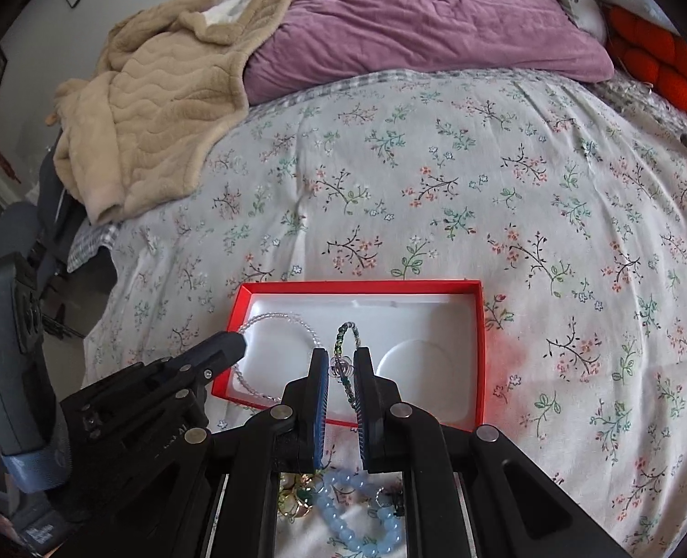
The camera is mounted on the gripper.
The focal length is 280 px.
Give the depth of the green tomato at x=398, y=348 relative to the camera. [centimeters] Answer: not in frame
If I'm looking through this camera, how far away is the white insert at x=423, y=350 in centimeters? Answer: approx. 18.2 centimeters
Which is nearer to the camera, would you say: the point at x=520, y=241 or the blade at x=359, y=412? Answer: blade not found
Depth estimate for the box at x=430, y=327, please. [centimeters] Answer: approx. 18.7 centimeters
